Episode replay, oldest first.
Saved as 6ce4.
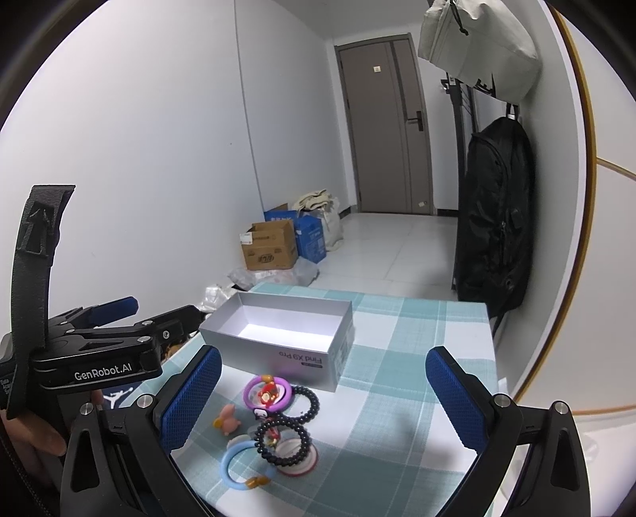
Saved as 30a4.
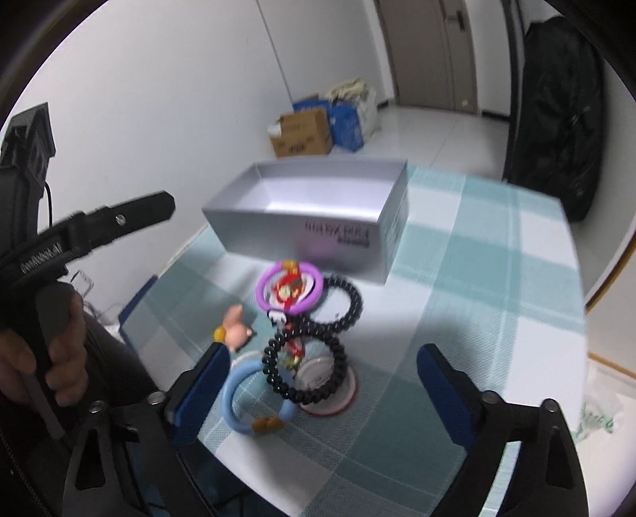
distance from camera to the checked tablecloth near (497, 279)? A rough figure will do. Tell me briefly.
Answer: 161 millimeters, roughly.
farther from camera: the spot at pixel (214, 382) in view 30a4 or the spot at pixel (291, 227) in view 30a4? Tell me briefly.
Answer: The spot at pixel (291, 227) in view 30a4, by depth.
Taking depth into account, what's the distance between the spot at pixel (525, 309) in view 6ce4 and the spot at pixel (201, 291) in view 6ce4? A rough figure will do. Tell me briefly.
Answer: That's roughly 1277 millimeters.
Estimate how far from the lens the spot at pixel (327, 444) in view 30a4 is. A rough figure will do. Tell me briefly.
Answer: About 119 millimeters from the camera.
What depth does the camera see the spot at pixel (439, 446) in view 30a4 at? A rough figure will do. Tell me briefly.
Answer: Close to 102 millimeters.
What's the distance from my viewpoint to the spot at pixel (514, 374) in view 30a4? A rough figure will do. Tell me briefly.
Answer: Approximately 113 millimeters.
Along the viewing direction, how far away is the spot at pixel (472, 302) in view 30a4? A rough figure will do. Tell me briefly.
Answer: Maybe 157 millimeters.
